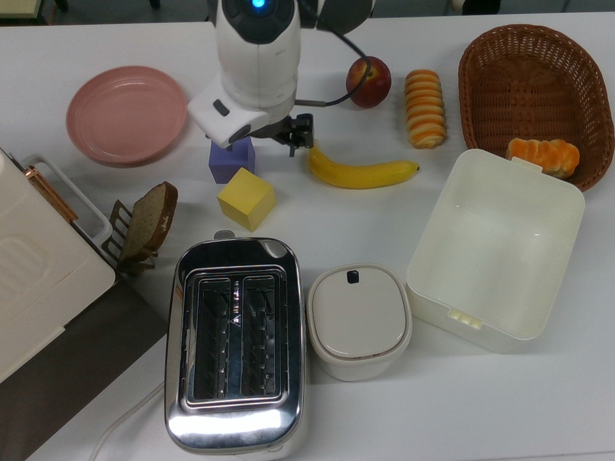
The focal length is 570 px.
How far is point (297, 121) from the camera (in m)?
0.777
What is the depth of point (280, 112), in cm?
67.6
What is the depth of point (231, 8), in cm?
53.0
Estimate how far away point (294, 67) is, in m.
0.599
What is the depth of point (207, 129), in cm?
65.7
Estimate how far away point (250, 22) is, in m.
0.531
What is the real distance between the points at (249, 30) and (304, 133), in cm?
25.9
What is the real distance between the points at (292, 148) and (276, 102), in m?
0.191
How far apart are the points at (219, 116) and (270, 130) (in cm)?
8.6
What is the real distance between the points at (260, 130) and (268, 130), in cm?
1.1
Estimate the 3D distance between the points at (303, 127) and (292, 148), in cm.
7.0
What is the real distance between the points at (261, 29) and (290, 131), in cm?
28.2
